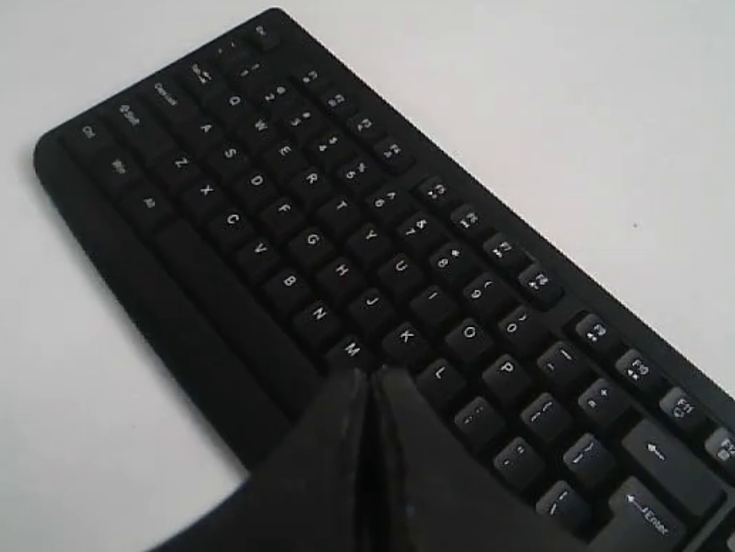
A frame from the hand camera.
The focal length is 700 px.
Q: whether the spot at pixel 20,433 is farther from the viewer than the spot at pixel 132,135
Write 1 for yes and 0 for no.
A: 0
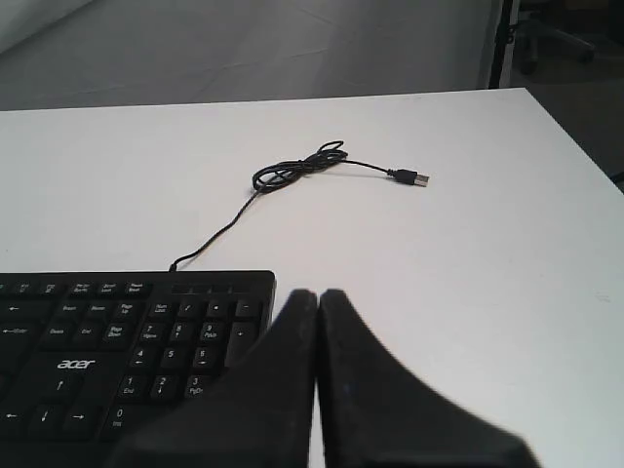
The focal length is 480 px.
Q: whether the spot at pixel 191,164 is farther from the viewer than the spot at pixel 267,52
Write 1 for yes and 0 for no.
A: 0
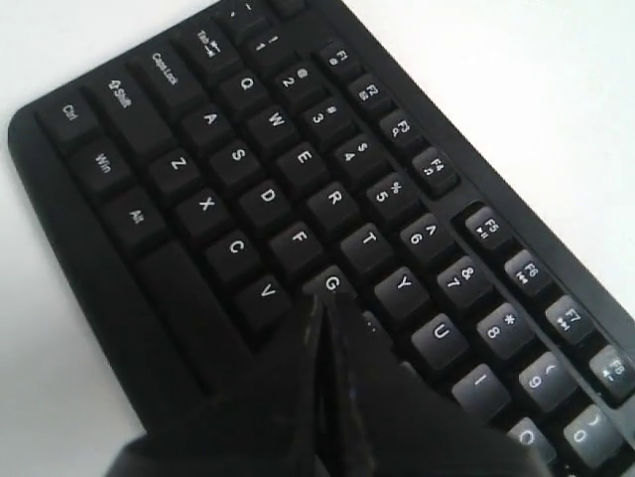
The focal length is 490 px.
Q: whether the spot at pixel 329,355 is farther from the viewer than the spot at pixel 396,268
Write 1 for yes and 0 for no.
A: 0
